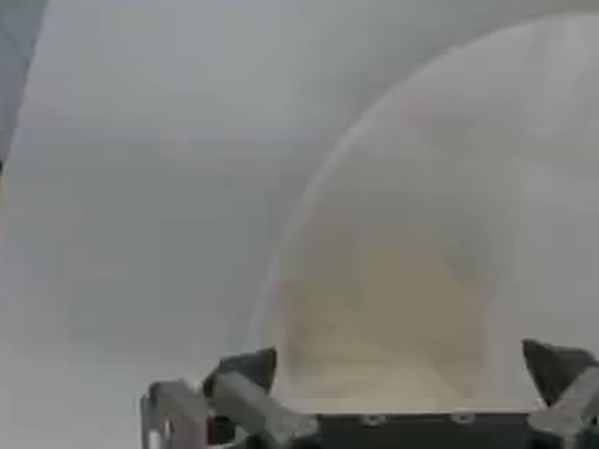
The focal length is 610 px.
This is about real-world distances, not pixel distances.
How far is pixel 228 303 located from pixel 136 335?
1.57 inches

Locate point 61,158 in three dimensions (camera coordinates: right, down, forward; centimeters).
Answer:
(-10.0, -2.8, 27.2)

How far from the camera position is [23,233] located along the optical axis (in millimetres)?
271

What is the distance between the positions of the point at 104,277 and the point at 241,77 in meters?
0.10

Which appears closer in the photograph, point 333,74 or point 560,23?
point 560,23

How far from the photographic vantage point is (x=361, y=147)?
0.793 feet

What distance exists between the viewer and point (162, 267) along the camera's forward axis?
0.27 meters

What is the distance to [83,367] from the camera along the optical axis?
0.870 ft

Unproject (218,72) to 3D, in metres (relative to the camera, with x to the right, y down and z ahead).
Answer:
(-0.034, -0.067, 0.273)

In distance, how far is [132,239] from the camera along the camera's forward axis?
0.881ft

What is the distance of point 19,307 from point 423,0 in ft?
0.72

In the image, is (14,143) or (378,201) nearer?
(378,201)

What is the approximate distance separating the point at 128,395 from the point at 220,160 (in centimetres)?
10.4

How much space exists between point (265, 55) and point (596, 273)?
175 millimetres

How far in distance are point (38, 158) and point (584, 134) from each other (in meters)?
0.23

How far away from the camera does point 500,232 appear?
25.8 cm

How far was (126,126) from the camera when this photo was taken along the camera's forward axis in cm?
27.3

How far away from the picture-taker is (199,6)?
276mm

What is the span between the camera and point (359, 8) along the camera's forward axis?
27.3cm

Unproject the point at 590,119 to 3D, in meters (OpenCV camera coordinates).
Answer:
(0.126, -0.046, 0.251)
